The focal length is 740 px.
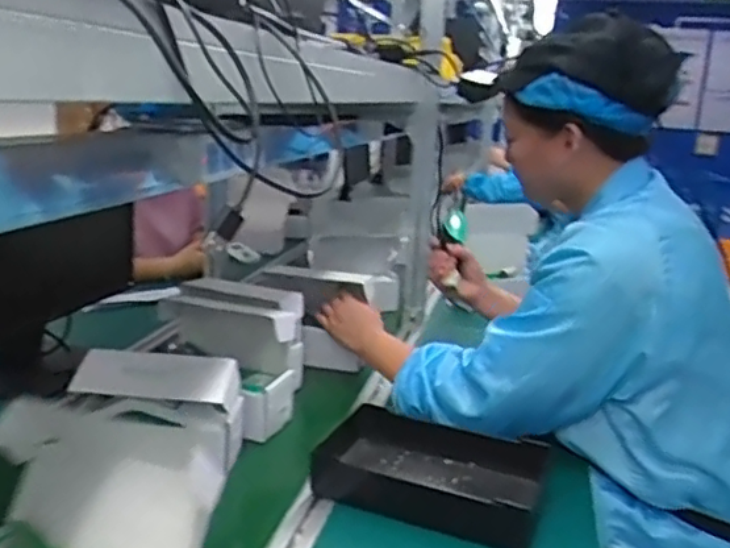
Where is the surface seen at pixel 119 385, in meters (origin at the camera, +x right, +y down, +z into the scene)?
(-0.281, 0.127, 0.838)

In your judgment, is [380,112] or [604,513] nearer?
[604,513]

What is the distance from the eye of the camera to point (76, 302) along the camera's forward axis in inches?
48.91

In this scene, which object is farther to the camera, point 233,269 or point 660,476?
point 233,269

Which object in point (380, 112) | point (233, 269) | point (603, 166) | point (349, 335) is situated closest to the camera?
point (603, 166)

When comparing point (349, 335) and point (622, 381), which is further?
point (349, 335)

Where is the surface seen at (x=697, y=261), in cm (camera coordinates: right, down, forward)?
(39.9, -1.5, 89.0)

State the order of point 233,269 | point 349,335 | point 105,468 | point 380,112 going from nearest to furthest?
1. point 105,468
2. point 349,335
3. point 380,112
4. point 233,269

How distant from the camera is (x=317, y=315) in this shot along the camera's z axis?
123.1 centimetres

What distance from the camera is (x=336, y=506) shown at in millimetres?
834

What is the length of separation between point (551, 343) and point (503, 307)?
0.405 m

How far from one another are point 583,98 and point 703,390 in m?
0.380

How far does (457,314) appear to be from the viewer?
141.0 centimetres

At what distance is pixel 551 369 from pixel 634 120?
1.050 ft

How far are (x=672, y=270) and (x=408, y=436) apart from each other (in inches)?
15.14

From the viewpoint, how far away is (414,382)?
1.014 meters

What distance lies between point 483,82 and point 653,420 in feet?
1.610

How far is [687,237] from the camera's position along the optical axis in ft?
2.862

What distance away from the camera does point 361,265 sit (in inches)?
63.81

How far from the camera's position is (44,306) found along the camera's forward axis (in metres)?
1.187

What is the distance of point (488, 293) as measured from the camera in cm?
129.6

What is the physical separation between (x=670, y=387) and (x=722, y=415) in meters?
0.084

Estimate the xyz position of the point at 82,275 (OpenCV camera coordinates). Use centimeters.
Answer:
(-48.1, 0.3, 124.6)
